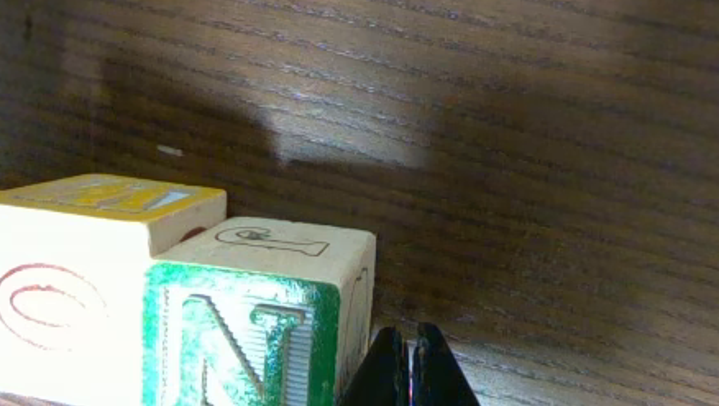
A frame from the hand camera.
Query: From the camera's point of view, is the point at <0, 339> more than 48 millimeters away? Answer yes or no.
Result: yes
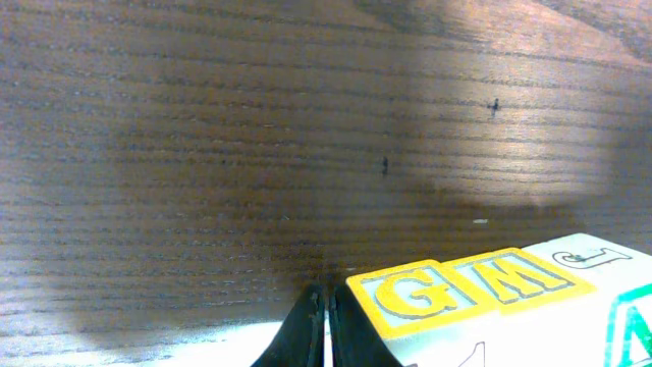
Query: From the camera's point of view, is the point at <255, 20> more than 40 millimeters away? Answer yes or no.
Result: yes
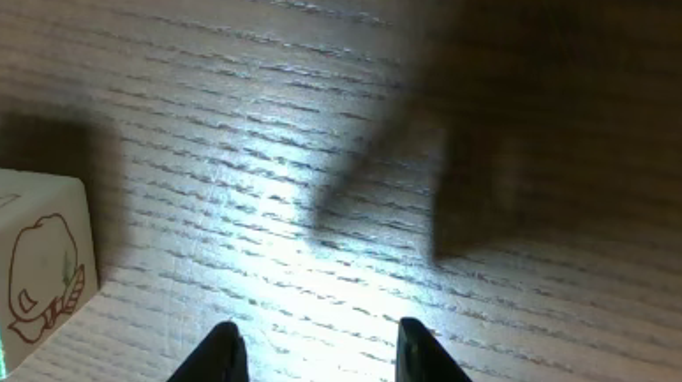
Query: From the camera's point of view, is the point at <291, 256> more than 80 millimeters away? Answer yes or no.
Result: yes
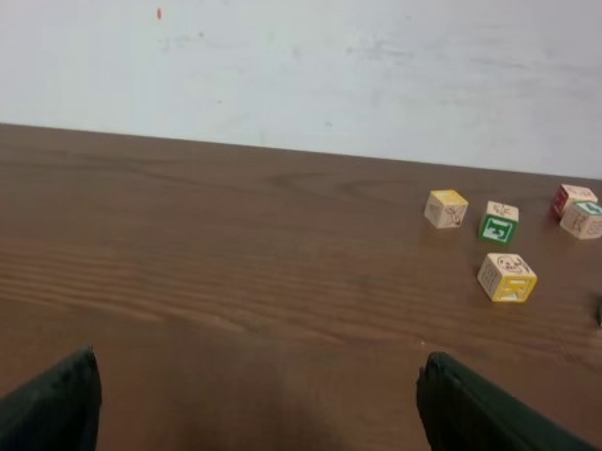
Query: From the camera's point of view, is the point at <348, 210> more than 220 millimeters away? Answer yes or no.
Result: yes
